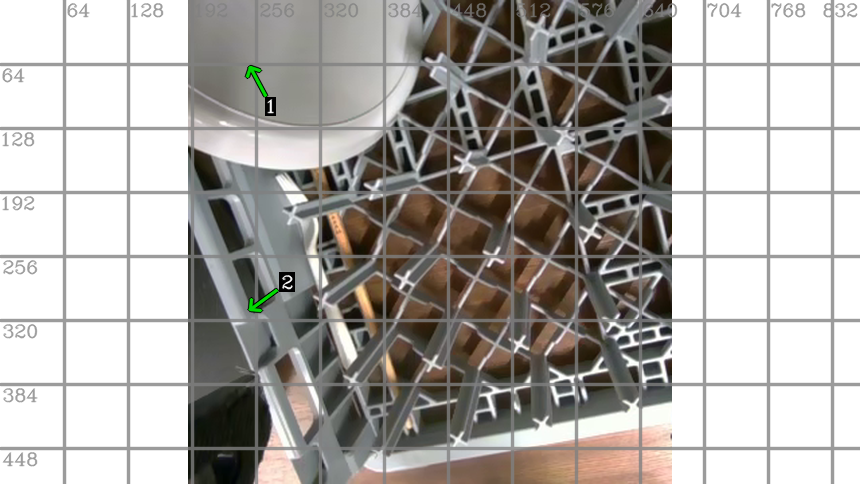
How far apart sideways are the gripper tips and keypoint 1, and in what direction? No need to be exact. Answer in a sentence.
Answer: Centering the tool tip on keypoint 1 calls for a sideways translation of 0.10 meters to the left.
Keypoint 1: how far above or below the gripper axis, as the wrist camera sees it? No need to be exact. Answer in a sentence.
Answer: In the gripper frame, the vertical correction needed to align with keypoint 1 is 0.06 meters up.
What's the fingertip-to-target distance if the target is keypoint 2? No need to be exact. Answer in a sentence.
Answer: The straight-line distance between the gripper tips and keypoint 2 is 0.22 meters.
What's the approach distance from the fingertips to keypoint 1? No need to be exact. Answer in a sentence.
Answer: The remaining forward travel before the fingers are even with keypoint 1 is 0.13 meters.
